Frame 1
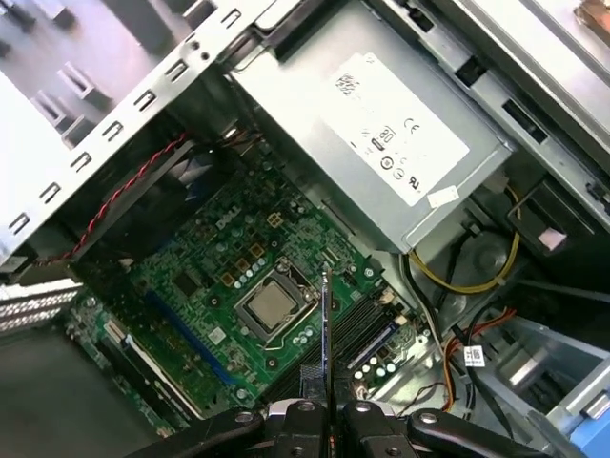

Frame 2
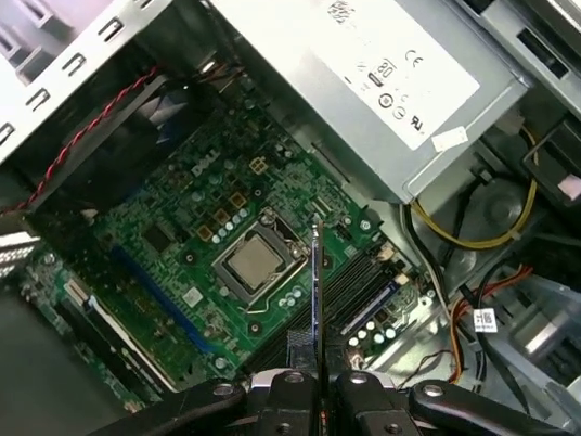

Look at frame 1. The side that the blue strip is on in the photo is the left.
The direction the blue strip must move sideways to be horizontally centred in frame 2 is right.
